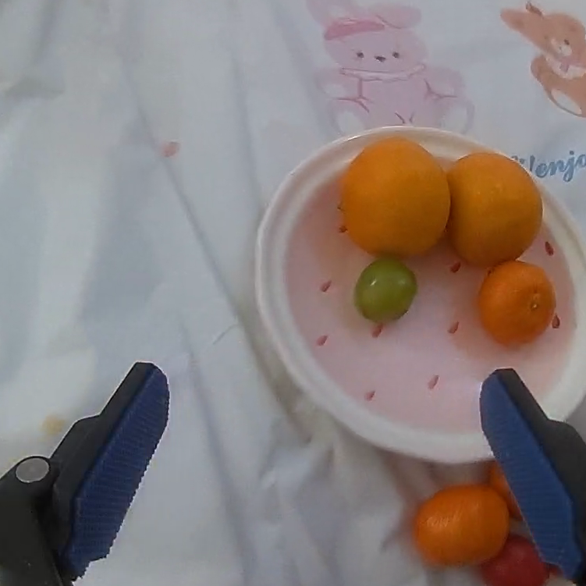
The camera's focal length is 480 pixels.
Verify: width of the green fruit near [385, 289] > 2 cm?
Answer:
Yes
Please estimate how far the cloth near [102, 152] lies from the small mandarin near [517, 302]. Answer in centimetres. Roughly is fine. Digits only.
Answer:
25
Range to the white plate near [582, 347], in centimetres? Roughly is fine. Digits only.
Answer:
24
